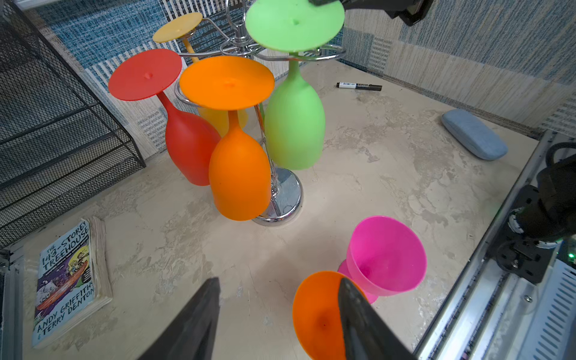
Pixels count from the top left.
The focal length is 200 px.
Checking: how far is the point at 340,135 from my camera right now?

22.8 inches

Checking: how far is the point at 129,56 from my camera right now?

18.6 inches

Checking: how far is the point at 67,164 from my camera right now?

19.0 inches

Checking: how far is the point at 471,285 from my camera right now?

13.8 inches

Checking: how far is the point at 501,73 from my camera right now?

20.4 inches

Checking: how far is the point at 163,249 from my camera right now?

17.5 inches

